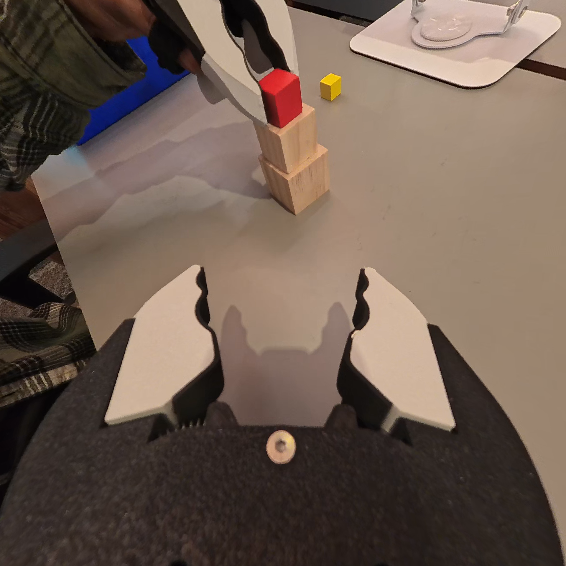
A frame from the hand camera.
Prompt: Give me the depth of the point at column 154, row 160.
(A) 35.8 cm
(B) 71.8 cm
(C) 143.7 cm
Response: (A)

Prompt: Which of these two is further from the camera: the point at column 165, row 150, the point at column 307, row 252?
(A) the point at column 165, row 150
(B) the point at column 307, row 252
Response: (A)

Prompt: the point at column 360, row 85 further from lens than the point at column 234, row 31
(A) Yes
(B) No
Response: (A)

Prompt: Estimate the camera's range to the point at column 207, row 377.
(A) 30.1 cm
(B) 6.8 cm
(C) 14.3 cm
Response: (B)

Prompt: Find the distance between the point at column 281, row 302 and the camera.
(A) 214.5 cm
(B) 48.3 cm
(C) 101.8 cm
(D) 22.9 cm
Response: (D)

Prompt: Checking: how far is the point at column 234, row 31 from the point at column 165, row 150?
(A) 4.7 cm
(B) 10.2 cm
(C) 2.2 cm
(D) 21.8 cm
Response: (D)

